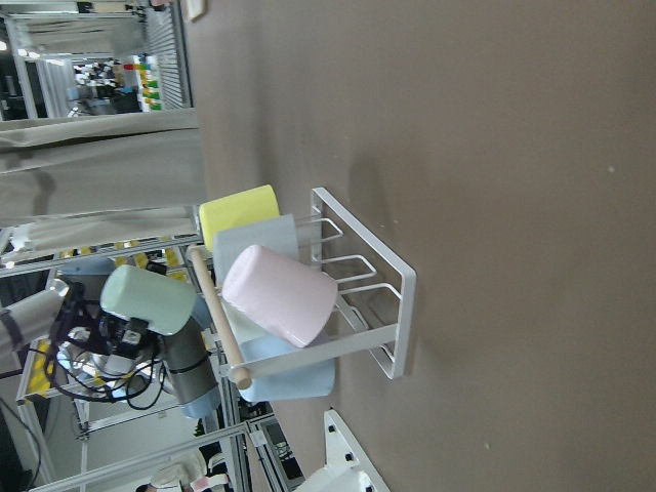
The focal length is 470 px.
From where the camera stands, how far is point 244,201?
52.8cm

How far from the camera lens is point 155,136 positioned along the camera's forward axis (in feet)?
6.455

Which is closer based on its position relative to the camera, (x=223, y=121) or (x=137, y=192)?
(x=223, y=121)

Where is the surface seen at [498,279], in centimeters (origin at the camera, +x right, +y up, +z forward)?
(11.9, -2.5, 33.3)

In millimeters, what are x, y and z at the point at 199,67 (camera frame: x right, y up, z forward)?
(-358, 490, 1308)

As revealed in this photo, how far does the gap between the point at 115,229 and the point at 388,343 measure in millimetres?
2189

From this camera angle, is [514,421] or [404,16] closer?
[514,421]

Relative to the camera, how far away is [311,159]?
0.633 m

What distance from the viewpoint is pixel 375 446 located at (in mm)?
604

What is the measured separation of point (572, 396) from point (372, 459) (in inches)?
15.59

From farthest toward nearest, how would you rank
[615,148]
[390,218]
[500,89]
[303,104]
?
[303,104] → [390,218] → [500,89] → [615,148]

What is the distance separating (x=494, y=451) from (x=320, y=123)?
400mm

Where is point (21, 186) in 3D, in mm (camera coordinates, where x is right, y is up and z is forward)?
(-1238, 235, 1900)

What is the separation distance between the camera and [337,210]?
21.71 inches

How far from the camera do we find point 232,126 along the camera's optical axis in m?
1.052

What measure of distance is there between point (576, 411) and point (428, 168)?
203mm

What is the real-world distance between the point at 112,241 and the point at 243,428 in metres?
1.128

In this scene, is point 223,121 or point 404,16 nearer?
point 404,16

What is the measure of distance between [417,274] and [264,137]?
48.2 centimetres

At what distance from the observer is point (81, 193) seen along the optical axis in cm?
199.8

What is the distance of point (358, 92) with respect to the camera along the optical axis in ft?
1.560

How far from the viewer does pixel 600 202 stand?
24.9 cm

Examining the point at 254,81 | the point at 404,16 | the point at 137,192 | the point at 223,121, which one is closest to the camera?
the point at 404,16
